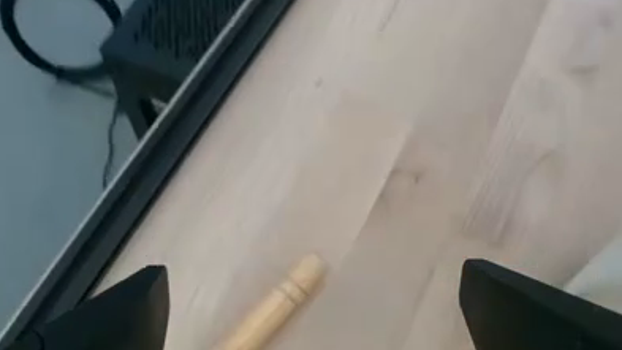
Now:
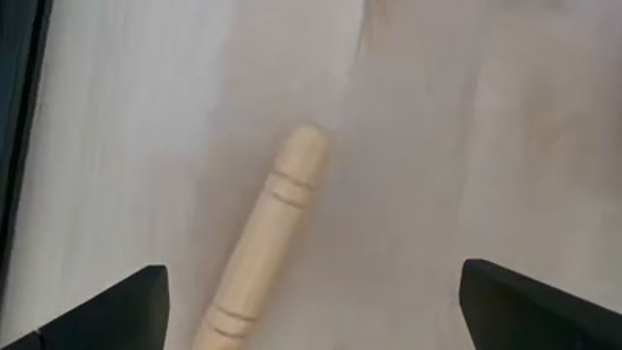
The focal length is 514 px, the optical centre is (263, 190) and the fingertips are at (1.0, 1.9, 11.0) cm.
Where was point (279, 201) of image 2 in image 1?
[283, 294]
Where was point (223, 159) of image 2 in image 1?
[258, 263]
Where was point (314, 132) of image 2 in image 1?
[318, 259]
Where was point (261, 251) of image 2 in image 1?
[261, 320]
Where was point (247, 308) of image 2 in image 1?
out of view
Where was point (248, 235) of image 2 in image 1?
[256, 308]
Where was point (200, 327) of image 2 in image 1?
out of view
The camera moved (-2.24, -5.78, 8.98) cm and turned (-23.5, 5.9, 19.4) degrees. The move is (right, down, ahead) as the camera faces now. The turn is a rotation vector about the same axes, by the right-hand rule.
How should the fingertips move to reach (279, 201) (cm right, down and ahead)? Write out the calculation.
Match in image 1: (283, 294)
Lens distortion: small
With the camera's turn undone = (283, 294) rotated by (23.5, -5.9, -19.4) degrees = (228, 80)
Disparity in y = 80 - 201 = -121 px
Pixels from centre = 80 - 190 = -110 px
Depth = (focal length * move down - pixels from centre * move ahead) / disparity = (514 * (-5.78) - (-110) * 8.98) / (-121) = (-2970.92 - (-987.8)) / (-121) = -1983.12 / (-121) = 16.4 cm
Right of the camera = (x - centre x) * depth / focal length = (279 - 263) * 16.4 / 514 = 0.5 cm
Down from the camera = (y - centre y) * depth / focal length = (201 - 190) * 16.4 / 514 = 0.4 cm
Offset = (right, down, depth) - fingertips = (0.5, 0.4, 16.4) - (1.0, 1.9, 11.0) = (-0.5, -1.5, 5.4) cm
Would the fingertips close on that exact spot? no
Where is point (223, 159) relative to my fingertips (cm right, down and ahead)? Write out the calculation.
Match in image 1: (258, 263)
Lens distortion: small
With the camera's turn undone = (258, 263) rotated by (23.5, -5.9, -19.4) degrees = (193, 59)
Disparity in y = 59 - 159 = -100 px
Pixels from centre = 59 - 190 = -131 px
Depth = (focal length * move down - pixels from centre * move ahead) / disparity = (514 * (-5.78) - (-131) * 8.98) / (-100) = (-2970.92 - (-1176.38)) / (-100) = -1794.54 / (-100) = 17.9 cm
Right of the camera = (x - centre x) * depth / focal length = (223 - 263) * 17.9 / 514 = -1.4 cm
Down from the camera = (y - centre y) * depth / focal length = (159 - 190) * 17.9 / 514 = -1.1 cm
Offset = (right, down, depth) - fingertips = (-1.4, -1.1, 17.9) - (1.0, 1.9, 11.0) = (-2.4, -3.0, 6.9) cm
Would the fingertips close on that exact spot? no
